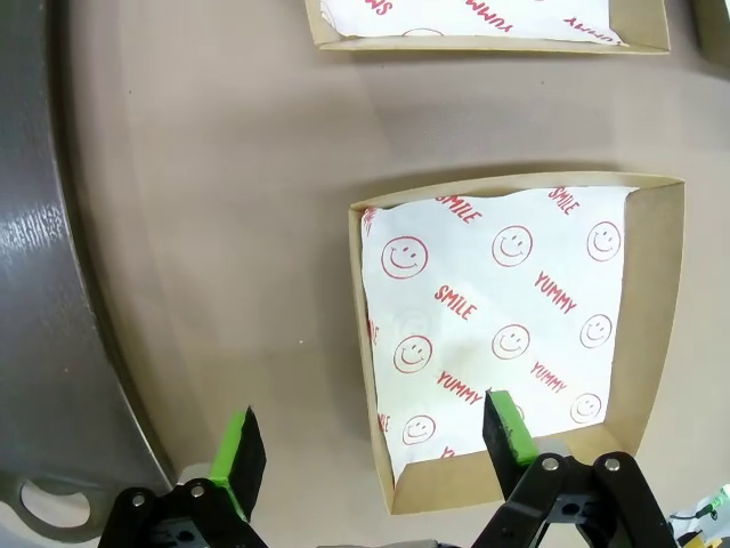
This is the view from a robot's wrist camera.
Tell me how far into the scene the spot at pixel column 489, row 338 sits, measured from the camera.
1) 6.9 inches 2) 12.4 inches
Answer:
1)
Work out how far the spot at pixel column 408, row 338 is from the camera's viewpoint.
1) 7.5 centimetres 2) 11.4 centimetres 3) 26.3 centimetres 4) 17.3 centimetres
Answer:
4)
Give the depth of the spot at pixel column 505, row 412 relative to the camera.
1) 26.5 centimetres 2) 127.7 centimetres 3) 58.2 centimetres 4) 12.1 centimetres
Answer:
4)
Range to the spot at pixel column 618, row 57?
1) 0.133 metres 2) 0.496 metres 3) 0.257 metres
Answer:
1)
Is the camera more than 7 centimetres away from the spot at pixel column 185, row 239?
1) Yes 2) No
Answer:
1)
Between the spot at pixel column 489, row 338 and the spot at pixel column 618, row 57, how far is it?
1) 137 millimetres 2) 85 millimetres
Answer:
1)
